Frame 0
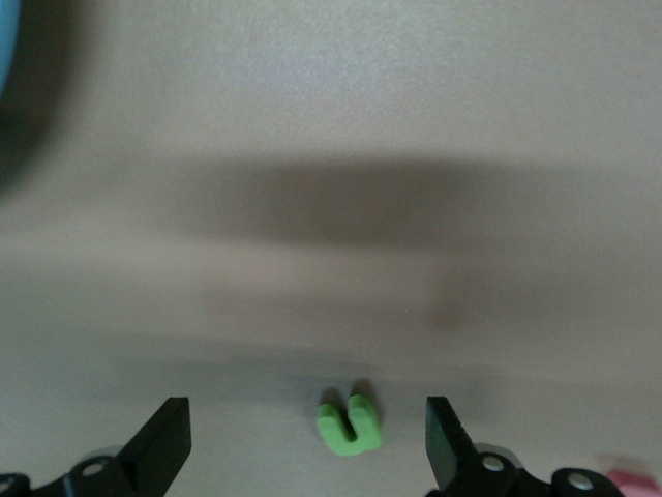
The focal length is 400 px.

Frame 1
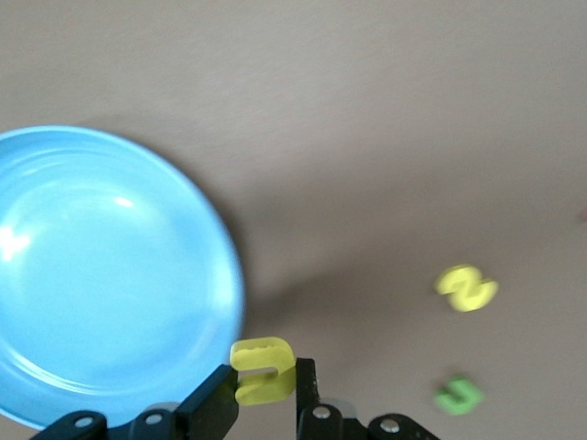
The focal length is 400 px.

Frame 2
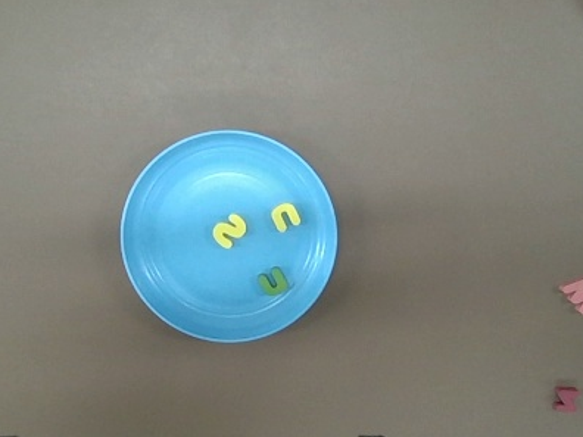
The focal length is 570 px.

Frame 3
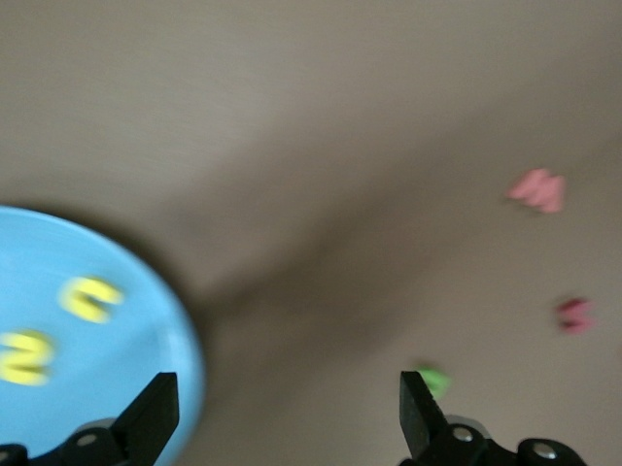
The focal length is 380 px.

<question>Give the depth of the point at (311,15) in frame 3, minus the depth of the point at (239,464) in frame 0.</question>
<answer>1.2in</answer>
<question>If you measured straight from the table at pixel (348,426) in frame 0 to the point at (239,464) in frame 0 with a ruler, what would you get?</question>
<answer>2.2in</answer>
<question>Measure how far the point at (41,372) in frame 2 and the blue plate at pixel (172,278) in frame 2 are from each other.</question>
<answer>6.6in</answer>
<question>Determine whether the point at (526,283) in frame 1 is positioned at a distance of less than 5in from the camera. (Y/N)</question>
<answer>N</answer>
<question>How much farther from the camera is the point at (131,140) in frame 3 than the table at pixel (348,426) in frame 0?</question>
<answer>1.5in</answer>
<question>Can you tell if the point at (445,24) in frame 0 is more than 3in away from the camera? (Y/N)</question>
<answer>Y</answer>
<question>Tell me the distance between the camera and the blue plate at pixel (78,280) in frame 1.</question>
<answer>9.8in</answer>
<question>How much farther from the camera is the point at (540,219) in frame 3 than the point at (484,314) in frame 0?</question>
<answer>4.6in</answer>
